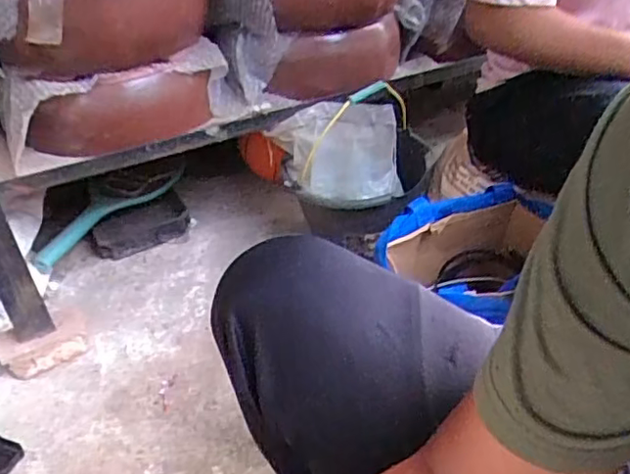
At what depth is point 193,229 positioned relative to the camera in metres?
1.254

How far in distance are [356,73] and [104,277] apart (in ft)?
2.051

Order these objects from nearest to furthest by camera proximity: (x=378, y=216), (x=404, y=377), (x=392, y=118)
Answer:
(x=404, y=377) < (x=392, y=118) < (x=378, y=216)

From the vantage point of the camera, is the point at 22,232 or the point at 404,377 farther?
the point at 22,232

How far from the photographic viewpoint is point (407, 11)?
3.507 ft

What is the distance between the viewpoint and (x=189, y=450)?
0.879 metres

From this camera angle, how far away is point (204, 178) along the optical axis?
1.316m

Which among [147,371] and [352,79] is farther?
[352,79]

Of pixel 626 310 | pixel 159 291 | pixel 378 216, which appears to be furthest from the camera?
pixel 159 291

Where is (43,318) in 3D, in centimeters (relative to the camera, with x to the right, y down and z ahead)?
(-45.5, 13.7, 101.4)

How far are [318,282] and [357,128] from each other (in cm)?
52.9

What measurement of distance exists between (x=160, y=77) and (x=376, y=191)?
0.385 m

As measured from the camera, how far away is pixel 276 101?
104.3 cm

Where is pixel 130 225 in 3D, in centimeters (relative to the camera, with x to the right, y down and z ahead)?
(-38.5, -2.3, 126.0)

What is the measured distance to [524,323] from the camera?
333 millimetres

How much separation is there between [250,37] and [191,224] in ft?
1.382

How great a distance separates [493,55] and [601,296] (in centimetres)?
69.5

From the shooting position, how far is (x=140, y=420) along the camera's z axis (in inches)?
36.54

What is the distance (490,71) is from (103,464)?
0.840m

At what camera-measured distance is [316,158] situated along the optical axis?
1009 mm

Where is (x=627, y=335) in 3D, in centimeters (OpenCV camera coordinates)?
(14.8, 4.7, 28.7)

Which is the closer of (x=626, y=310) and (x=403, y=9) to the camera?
(x=626, y=310)

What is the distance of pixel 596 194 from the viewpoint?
0.968ft
